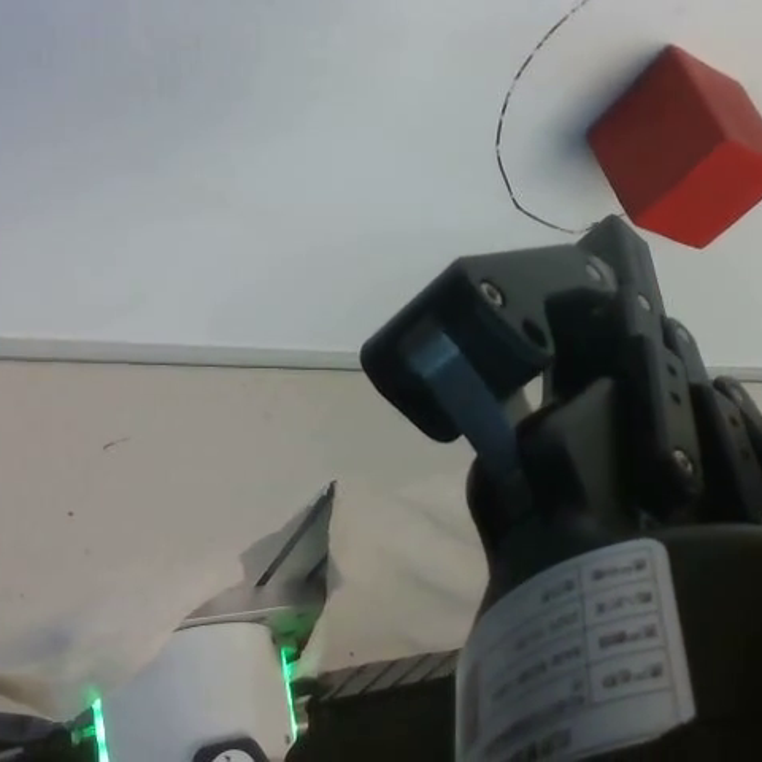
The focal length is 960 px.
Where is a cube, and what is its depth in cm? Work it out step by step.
Pixel: (691, 146)
Edge pixels: (629, 84), (740, 217)
Apparent span = √((740 − 629)² + (217 − 84)²) = 173 px
True span ≈ 6.9 cm
Distance = focal length × true span / apparent span = 960 × 6.9 / 173 = 38.3 cm
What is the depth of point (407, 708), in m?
1.20
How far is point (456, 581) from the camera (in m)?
0.88
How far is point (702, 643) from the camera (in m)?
0.11
